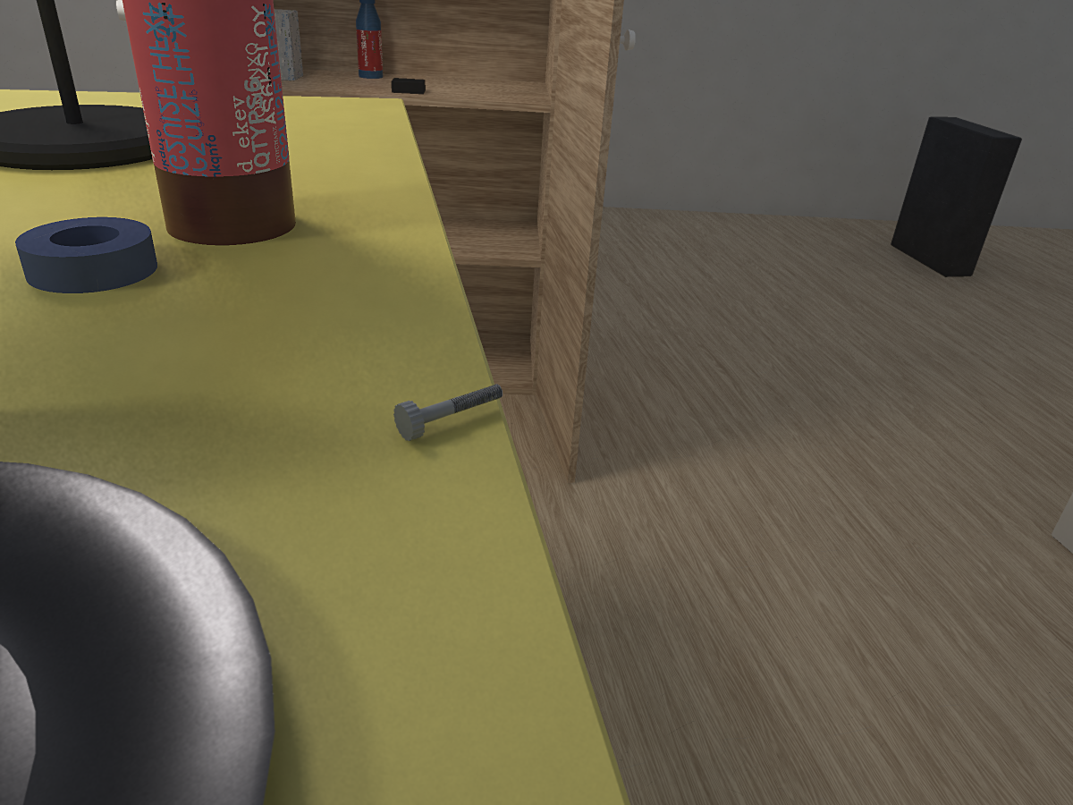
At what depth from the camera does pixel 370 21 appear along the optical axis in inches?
60.58

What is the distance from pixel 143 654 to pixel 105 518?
56mm

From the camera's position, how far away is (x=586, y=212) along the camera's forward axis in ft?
4.154

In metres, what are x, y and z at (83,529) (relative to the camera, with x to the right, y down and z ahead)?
(-0.129, 0.036, 0.222)

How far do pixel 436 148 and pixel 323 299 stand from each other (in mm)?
1443

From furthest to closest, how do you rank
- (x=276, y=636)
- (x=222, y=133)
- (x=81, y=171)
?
1. (x=81, y=171)
2. (x=222, y=133)
3. (x=276, y=636)

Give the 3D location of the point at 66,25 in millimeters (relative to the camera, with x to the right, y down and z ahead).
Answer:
(-1628, -1305, 2694)

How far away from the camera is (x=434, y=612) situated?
21.9 cm

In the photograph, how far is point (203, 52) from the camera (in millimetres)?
403

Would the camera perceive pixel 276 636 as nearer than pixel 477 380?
Yes

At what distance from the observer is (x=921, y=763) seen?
1.015m

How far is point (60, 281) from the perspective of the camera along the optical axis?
0.383 metres

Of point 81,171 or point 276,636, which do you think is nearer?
point 276,636

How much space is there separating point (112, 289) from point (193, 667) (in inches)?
10.86

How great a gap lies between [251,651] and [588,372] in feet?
5.626

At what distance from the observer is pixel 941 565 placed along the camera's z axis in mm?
1352

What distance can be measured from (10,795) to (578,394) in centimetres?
124.7

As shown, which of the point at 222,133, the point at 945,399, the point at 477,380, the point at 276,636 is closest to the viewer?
the point at 276,636

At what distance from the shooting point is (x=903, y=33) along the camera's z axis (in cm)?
278.5

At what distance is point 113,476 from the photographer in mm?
263

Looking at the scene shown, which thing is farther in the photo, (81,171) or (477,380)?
(81,171)

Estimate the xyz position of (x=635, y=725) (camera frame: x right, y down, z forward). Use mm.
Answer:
(132, 432, 1039)

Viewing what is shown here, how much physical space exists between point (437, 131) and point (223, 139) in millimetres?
1374
